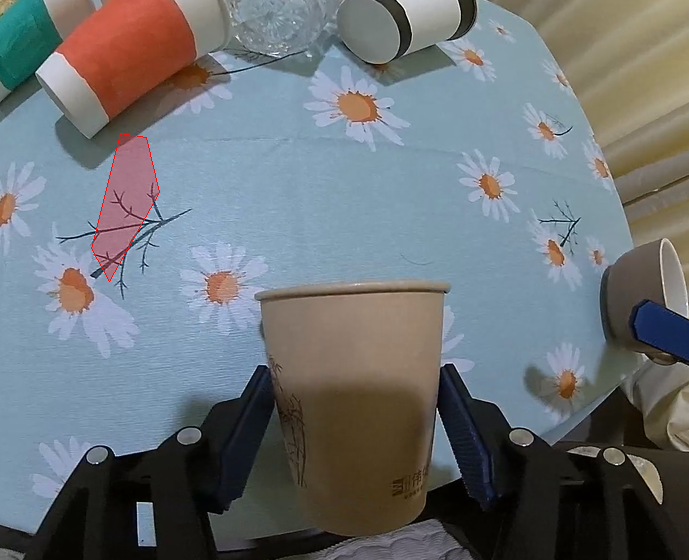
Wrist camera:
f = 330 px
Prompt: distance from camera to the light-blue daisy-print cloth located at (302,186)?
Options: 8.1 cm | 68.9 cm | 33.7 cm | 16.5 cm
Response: 16.5 cm

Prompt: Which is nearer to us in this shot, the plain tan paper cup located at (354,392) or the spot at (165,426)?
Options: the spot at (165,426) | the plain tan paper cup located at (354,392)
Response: the plain tan paper cup located at (354,392)

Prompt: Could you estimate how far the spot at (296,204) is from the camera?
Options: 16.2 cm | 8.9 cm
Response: 16.2 cm

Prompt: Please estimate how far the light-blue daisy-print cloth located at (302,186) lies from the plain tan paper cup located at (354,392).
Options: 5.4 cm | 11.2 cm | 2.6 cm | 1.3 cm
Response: 11.2 cm

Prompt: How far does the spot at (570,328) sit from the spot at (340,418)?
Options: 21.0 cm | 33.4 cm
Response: 21.0 cm

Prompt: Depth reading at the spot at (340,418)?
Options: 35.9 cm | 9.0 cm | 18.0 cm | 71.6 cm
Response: 9.0 cm

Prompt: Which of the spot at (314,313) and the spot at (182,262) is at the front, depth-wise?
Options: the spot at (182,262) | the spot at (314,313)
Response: the spot at (314,313)

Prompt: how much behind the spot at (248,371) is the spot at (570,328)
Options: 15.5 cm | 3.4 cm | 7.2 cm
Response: 7.2 cm

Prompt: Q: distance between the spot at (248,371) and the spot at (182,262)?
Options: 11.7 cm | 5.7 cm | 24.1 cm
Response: 5.7 cm

